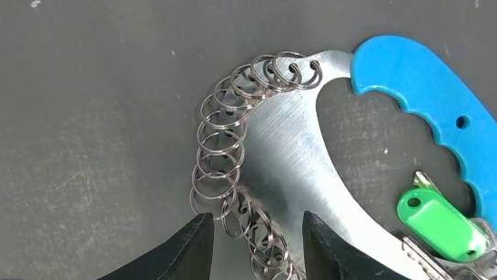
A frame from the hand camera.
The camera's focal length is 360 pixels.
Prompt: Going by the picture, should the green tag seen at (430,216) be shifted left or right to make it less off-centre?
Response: Left

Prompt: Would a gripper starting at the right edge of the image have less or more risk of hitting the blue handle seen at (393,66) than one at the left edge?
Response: More

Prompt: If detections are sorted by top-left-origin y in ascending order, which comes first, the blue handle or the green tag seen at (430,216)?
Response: The blue handle

